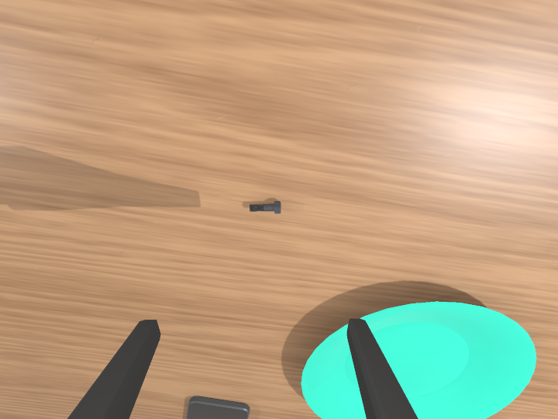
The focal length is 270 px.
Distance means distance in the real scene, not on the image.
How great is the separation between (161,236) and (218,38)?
15.5 centimetres

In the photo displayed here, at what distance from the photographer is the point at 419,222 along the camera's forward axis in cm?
21.8

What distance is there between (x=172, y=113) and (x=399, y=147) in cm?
15.7

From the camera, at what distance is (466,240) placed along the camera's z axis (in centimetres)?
22.5

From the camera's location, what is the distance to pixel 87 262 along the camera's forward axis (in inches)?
9.68

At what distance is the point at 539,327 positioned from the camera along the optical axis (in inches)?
10.58

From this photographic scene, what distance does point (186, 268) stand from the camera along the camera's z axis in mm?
246

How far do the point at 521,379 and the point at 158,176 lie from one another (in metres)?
0.389

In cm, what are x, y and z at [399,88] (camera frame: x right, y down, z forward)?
(7.7, -7.7, 17.4)

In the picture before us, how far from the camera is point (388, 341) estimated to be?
0.278 m

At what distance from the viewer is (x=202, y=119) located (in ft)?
0.610

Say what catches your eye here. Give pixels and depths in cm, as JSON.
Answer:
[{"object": "plate", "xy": [428, 362], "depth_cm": 29.2}, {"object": "bolt", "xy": [266, 207], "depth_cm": 20.7}]

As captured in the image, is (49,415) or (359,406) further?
(49,415)

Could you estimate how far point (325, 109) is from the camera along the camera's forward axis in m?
0.181

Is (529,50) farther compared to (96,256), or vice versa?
(96,256)

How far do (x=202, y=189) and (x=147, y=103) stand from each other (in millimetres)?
68

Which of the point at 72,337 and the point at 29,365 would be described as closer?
the point at 72,337

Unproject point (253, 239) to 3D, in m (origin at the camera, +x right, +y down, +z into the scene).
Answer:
(-0.022, 0.025, 0.230)
